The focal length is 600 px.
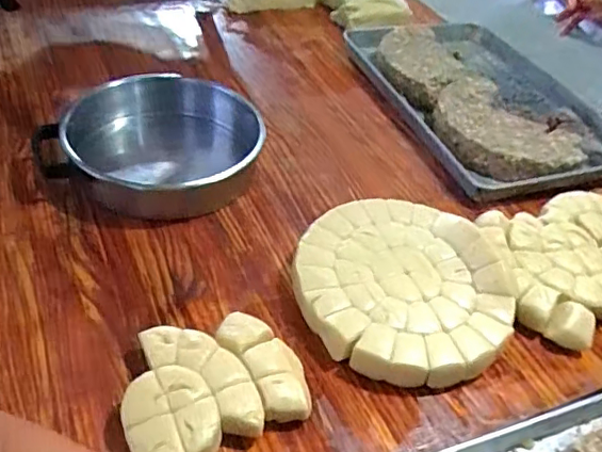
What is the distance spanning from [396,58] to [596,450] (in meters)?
0.88

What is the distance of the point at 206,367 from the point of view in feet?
2.34

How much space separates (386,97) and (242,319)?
0.62 metres

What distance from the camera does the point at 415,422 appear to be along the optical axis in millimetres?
730

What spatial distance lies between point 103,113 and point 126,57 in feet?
1.03

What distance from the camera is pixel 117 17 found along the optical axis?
4.858ft

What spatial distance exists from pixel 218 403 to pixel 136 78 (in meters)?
0.65

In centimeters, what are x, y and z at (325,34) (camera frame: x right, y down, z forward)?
(6.4, -50.5, 160.5)

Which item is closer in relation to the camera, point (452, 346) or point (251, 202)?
point (452, 346)

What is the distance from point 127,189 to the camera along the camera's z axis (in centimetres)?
93.7

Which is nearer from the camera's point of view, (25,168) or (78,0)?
(25,168)

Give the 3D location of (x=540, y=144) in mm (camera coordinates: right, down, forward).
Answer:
(448, -152, 1134)

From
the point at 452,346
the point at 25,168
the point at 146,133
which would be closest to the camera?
the point at 452,346

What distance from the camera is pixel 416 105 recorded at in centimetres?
128.8

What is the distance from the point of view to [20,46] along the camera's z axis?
1.30 metres

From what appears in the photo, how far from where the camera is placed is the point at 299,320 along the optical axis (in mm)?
818

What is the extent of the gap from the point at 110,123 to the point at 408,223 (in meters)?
0.57

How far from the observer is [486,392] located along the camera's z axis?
2.548 feet

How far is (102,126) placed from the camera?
1092mm

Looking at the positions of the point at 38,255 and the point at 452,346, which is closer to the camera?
the point at 452,346

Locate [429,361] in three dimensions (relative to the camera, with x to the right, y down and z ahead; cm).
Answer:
(16.0, 16.9, 74.4)

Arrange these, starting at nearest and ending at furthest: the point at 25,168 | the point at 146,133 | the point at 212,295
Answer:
the point at 212,295, the point at 25,168, the point at 146,133

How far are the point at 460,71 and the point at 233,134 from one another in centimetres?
55.0
